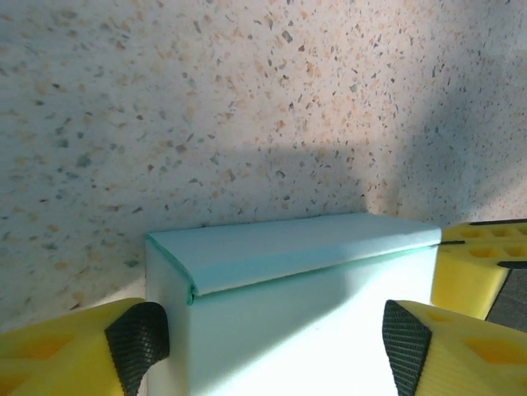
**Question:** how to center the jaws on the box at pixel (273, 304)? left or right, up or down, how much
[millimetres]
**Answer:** Right by 2mm; up by 9mm

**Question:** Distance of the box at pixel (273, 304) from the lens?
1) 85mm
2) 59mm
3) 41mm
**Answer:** 1

